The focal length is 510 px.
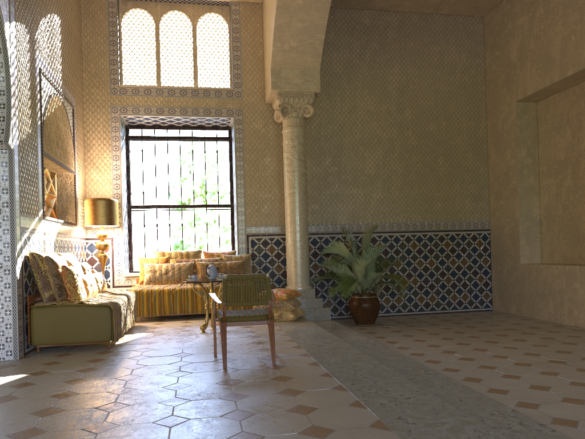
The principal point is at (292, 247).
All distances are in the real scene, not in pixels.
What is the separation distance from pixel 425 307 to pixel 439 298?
1.58 feet

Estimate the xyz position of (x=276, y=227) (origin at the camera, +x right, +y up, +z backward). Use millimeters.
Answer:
(-411, 537, -13225)

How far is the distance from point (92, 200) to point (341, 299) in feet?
21.8

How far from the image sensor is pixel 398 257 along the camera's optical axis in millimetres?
13830

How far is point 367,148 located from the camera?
13695mm

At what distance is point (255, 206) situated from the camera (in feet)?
43.1

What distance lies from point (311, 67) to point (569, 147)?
21.2ft

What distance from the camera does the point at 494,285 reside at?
14216 millimetres

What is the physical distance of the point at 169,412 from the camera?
4.77m

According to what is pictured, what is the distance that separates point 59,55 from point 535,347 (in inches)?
426

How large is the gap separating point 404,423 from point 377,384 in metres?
1.24

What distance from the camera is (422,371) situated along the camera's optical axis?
6.85 metres

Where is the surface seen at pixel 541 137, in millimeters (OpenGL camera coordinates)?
(6413, 2841, -13038)

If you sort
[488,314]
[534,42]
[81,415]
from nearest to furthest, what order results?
[81,415]
[534,42]
[488,314]

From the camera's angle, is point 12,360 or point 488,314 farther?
point 488,314

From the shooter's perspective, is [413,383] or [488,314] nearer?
[413,383]

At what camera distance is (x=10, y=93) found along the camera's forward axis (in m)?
7.42

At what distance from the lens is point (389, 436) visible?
13.1 ft

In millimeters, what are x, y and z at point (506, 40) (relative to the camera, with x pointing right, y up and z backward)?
(5654, 5464, -13367)

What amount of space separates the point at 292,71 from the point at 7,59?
657cm

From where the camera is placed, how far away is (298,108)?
40.7 feet

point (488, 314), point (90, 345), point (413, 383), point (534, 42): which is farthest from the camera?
point (488, 314)

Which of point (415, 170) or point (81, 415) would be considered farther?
point (415, 170)
